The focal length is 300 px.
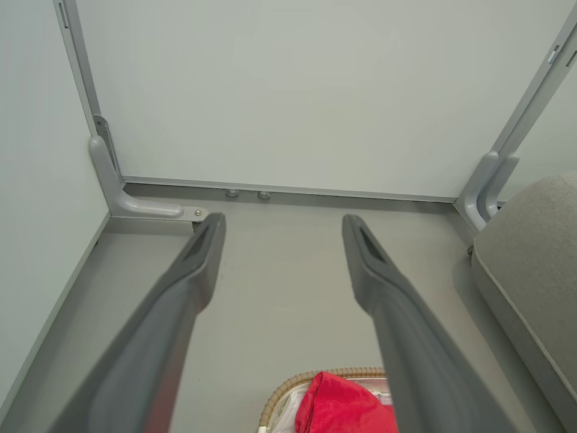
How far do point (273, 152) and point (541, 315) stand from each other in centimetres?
59.9

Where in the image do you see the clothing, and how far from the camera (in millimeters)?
(341, 406), 365 millimeters

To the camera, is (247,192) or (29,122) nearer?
(29,122)

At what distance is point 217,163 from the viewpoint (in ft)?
2.34

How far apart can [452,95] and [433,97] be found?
0.04 m

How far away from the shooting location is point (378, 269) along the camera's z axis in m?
0.08

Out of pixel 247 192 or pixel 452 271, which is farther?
pixel 247 192

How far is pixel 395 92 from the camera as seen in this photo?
0.64m

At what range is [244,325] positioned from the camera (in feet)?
1.86

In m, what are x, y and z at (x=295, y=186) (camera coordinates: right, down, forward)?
(0.020, -0.082, 0.783)

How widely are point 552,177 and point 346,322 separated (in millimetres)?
467

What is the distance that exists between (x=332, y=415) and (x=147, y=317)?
37.5cm

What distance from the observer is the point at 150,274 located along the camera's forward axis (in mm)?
614

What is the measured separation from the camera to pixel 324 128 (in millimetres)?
679

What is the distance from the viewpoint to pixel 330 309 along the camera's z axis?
2.044ft

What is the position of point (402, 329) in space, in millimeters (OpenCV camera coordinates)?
(26, 26, 69)

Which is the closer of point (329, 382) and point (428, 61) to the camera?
point (329, 382)

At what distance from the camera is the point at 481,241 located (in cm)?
64.2
